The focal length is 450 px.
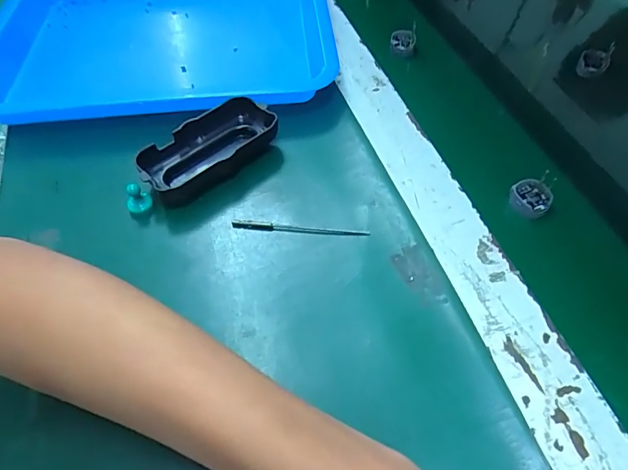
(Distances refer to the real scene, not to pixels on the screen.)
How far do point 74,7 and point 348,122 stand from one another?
0.39m

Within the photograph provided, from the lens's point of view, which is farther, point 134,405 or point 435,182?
point 435,182

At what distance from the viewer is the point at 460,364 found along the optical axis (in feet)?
0.84

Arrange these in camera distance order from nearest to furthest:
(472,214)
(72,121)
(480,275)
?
(480,275) → (472,214) → (72,121)

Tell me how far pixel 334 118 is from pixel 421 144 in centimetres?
7.8

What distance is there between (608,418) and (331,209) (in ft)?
0.68

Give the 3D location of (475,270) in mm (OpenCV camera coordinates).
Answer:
(107, 24, 296)

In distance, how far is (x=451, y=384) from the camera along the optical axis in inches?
9.85

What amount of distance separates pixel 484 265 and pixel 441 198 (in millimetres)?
64

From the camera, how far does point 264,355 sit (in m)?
0.27

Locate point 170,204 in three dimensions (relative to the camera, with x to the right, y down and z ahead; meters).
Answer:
(-0.107, -0.023, 0.333)

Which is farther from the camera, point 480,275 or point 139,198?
point 139,198

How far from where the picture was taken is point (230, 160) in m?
0.34

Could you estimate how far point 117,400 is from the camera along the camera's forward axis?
20.5 cm

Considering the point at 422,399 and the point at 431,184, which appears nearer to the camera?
the point at 422,399

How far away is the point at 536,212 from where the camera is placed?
0.33 m

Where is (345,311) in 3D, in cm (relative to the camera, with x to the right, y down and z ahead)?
(2.0, 4.8, 28.1)

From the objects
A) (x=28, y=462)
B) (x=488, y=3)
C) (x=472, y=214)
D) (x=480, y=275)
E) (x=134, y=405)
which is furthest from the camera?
(x=488, y=3)

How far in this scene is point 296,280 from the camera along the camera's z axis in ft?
0.97

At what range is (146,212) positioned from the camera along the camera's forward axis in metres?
0.33

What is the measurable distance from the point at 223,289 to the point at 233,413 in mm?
115

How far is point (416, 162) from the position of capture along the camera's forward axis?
35.8 cm

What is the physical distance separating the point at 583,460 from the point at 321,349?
14.7 centimetres
